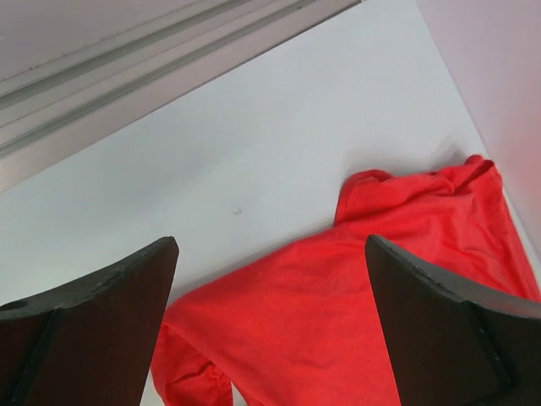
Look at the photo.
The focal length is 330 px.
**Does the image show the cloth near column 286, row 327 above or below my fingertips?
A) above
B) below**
B) below

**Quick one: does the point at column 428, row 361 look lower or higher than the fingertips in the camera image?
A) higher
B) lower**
B) lower

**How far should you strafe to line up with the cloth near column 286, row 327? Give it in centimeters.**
right by 1.4cm

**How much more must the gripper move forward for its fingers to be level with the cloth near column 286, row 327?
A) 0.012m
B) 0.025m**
A) 0.012m

